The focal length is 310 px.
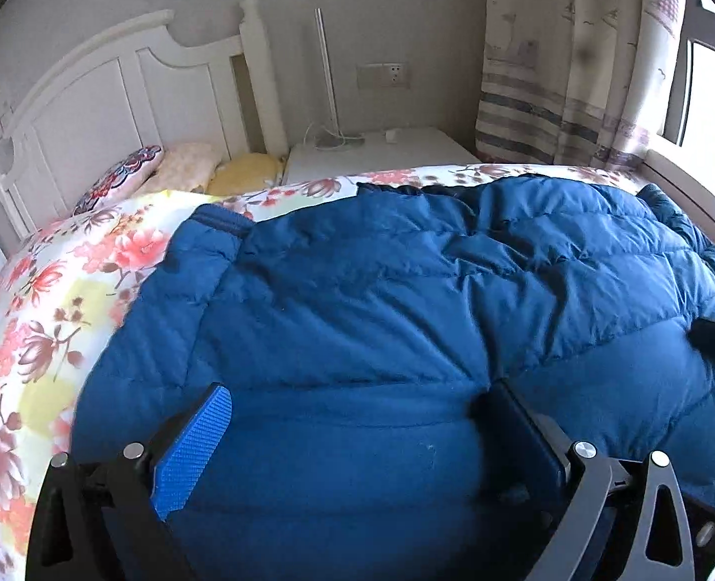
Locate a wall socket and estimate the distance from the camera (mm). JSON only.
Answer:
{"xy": [384, 75], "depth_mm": 830}

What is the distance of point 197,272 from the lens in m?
0.163

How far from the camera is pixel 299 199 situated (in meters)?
0.327

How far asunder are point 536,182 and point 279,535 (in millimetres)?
247

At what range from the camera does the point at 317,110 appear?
88.0cm

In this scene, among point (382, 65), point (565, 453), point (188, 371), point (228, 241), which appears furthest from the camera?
point (382, 65)

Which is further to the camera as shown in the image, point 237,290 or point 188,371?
point 237,290

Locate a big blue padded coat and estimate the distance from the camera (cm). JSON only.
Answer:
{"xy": [407, 294], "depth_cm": 13.1}

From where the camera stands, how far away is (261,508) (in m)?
0.079

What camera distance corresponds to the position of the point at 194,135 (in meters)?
0.844

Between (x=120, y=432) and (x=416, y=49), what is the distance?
3.680 feet

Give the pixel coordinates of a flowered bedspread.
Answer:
[46, 319]

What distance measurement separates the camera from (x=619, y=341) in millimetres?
97

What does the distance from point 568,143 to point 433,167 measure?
0.467 meters

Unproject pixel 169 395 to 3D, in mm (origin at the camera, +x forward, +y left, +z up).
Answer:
(109, 81, -45)

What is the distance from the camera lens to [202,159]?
0.797 m

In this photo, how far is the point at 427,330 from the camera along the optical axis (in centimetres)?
12.0

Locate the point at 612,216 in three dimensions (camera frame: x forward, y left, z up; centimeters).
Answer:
(16.0, -18.2, 5.5)

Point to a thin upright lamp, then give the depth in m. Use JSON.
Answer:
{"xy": [326, 78], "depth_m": 0.799}

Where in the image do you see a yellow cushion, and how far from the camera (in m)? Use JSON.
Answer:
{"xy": [244, 171], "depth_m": 0.816}

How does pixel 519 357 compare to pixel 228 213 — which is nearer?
pixel 519 357

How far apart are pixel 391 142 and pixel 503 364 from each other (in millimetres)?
871

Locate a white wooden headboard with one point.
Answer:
(106, 98)
